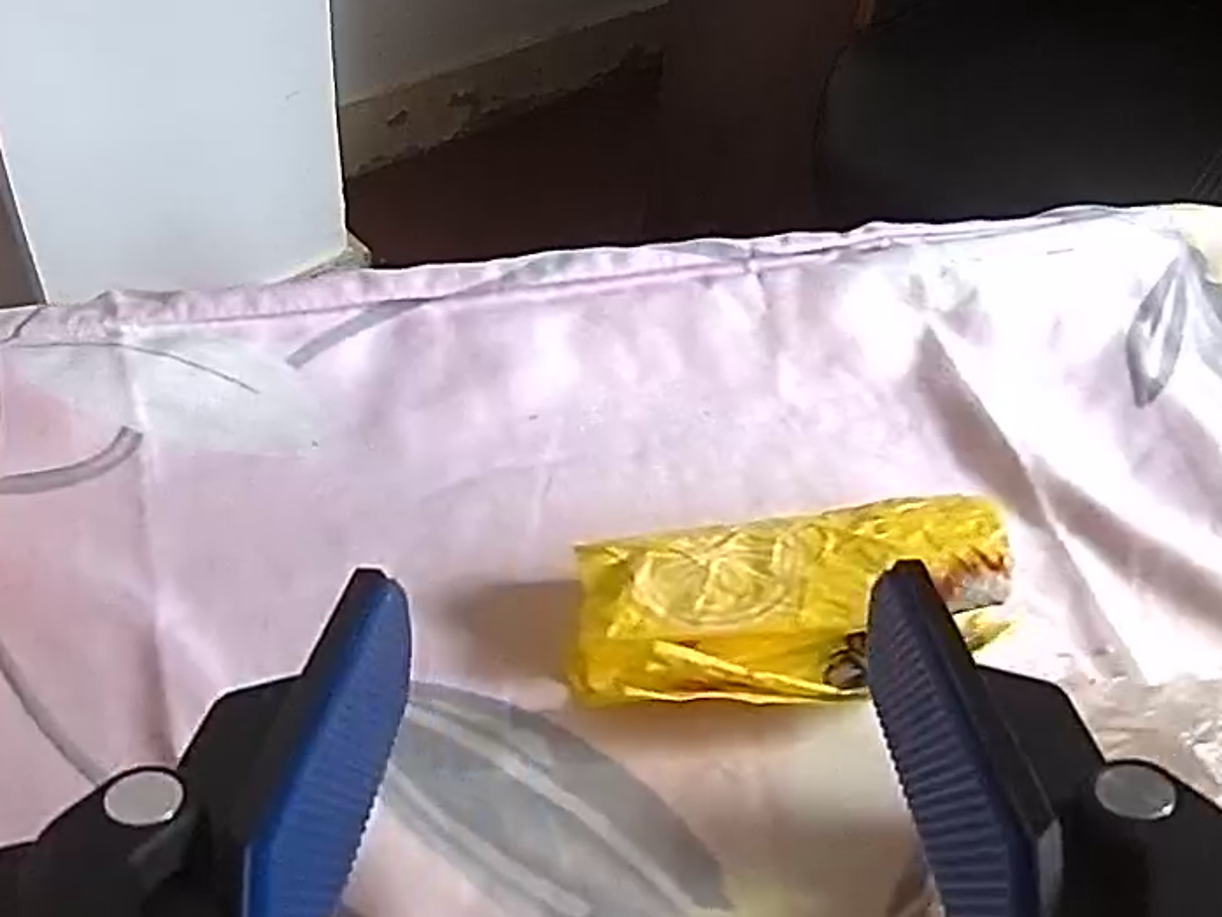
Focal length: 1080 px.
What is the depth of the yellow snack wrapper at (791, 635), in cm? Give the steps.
Physical size ≈ 3.7 cm
Endpoints: (775, 520), (801, 701)
Apparent size = √((801 − 775)² + (701 − 520)²) = 183 px
Distance from the camera = focal length × physical size / apparent size = 1080 × 3.7 / 183 = 21.8 cm
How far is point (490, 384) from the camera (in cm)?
26.5
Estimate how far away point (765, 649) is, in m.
0.203
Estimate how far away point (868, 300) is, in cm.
29.0
